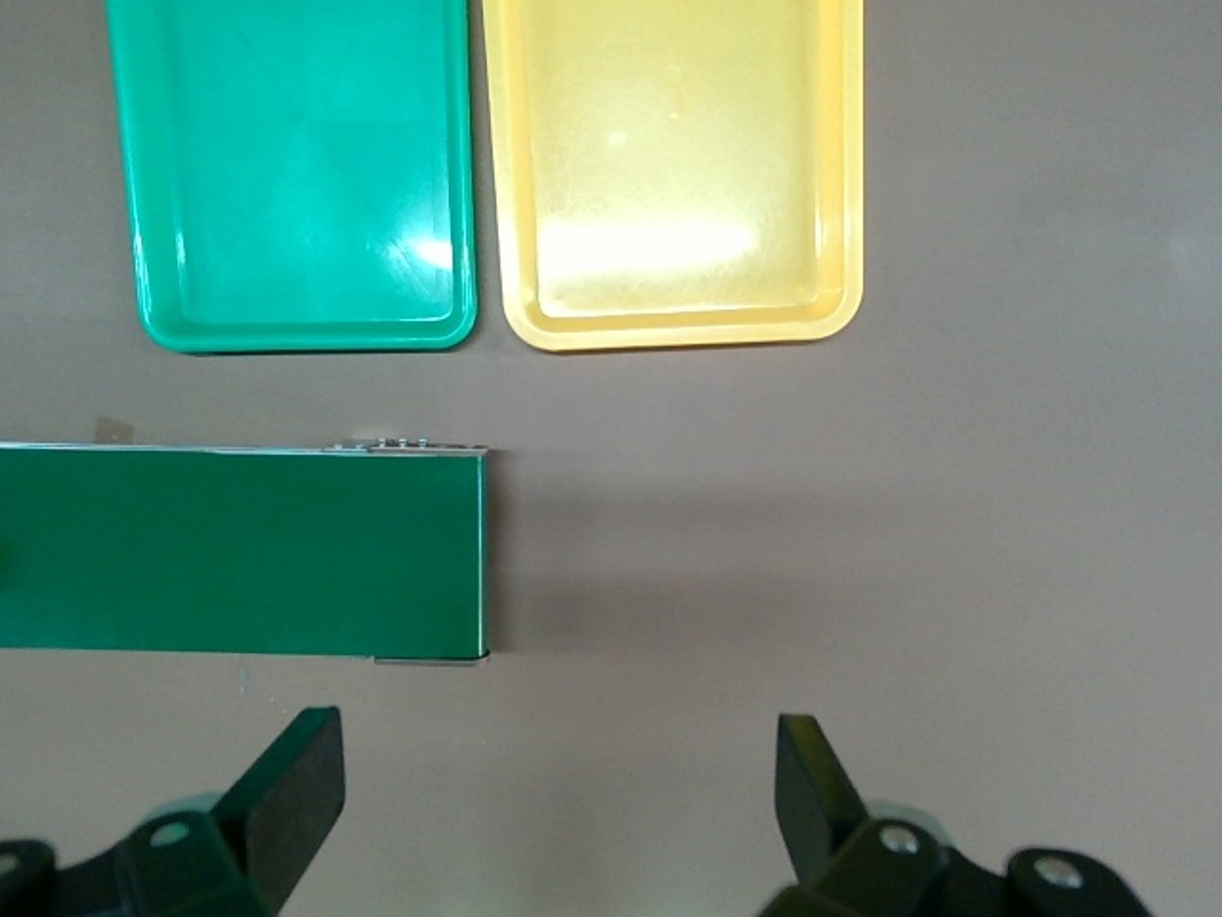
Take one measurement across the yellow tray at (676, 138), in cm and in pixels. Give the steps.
Real size ≈ 26.8 cm
Opposite edges: (495, 175), (862, 175)
Size in pixels = 862 - 495 = 367 px
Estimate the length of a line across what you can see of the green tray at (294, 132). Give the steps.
Real size ≈ 25.1 cm
Opposite edges: (127, 176), (470, 172)
Size in pixels = sqrt((470 - 127)^2 + (176 - 172)^2) = 343 px
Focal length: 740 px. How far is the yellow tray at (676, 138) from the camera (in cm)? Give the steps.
Depth = focal length * real size / size in pixels = 740 * 26.8 / 367 = 54.0 cm
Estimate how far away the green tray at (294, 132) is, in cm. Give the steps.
Depth = focal length * real size / size in pixels = 740 * 25.1 / 343 = 54.2 cm
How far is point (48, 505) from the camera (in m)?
0.521
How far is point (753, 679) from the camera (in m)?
0.609
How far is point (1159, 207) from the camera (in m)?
0.555
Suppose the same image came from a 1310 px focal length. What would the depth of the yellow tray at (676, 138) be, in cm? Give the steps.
Depth = focal length * real size / size in pixels = 1310 * 26.8 / 367 = 95.7 cm
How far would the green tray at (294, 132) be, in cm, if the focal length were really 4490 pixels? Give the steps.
Depth = focal length * real size / size in pixels = 4490 * 25.1 / 343 = 328.6 cm
